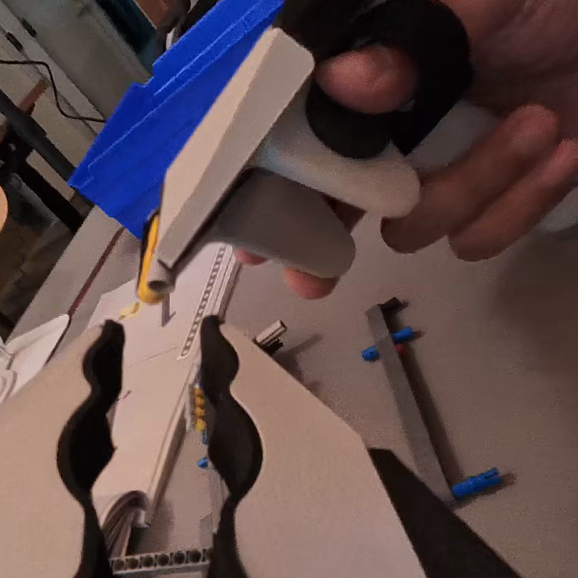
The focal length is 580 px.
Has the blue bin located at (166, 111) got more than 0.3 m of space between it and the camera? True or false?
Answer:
true
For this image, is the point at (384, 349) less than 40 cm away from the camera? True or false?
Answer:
true
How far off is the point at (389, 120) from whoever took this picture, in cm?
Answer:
about 17.9 cm
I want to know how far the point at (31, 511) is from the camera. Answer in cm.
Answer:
about 7.3 cm
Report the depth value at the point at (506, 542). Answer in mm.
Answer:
about 185 mm
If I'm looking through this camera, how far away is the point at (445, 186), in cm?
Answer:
about 20.9 cm
